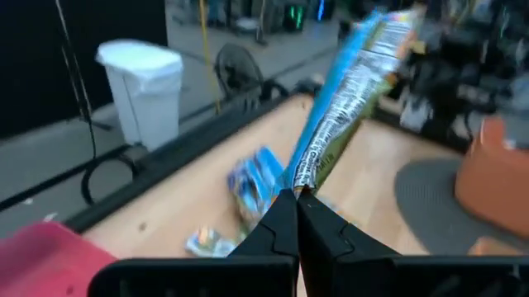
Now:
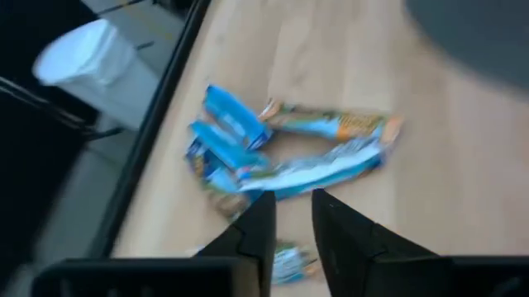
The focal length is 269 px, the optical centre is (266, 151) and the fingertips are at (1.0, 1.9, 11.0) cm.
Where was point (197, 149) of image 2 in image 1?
[241, 175]
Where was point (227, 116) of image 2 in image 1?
[267, 170]
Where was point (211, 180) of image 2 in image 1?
[242, 197]
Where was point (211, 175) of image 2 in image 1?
[243, 195]
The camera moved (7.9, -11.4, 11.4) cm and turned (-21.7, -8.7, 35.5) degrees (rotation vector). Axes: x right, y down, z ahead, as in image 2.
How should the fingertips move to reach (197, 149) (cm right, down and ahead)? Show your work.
In image 1: (241, 175)
Lens distortion: small
Corrected for the turn = (241, 175) rotated by (21.7, 8.7, -35.5) degrees = (267, 75)
Disparity in y = 75 - 149 = -74 px
Pixels from centre = 75 - 151 = -76 px
Depth = (focal length * move down - pixels from centre * move ahead) / disparity = (269 * (-11.4) - (-76) * 11.4) / (-74) = (-3066.6 - (-866.4)) / (-74) = -2200.2 / (-74) = 29.7 cm
Right of the camera = (x - centre x) * depth / focal length = (197 - 266) * 29.7 / 269 = -7.6 cm
Down from the camera = (y - centre y) * depth / focal length = (149 - 151) * 29.7 / 269 = -0.2 cm
Offset = (right, down, depth) - fingertips = (-7.6, -0.2, 29.7) - (1.0, 1.9, 11.0) = (-8.6, -2.1, 18.7) cm
Between the fingers? no
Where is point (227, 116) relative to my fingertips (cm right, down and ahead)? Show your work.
In image 1: (267, 170)
Lens distortion: small
Corrected for the turn = (267, 170) rotated by (21.7, 8.7, -35.5) degrees = (286, 54)
Disparity in y = 54 - 116 = -62 px
Pixels from centre = 54 - 151 = -97 px
Depth = (focal length * move down - pixels from centre * move ahead) / disparity = (269 * (-11.4) - (-97) * 11.4) / (-62) = (-3066.6 - (-1105.8)) / (-62) = -1960.8 / (-62) = 31.6 cm
Right of the camera = (x - centre x) * depth / focal length = (227 - 266) * 31.6 / 269 = -4.6 cm
Down from the camera = (y - centre y) * depth / focal length = (116 - 151) * 31.6 / 269 = -4.1 cm
Offset = (right, down, depth) - fingertips = (-4.6, -4.1, 31.6) - (1.0, 1.9, 11.0) = (-5.6, -6.0, 20.6) cm
Between the fingers? no
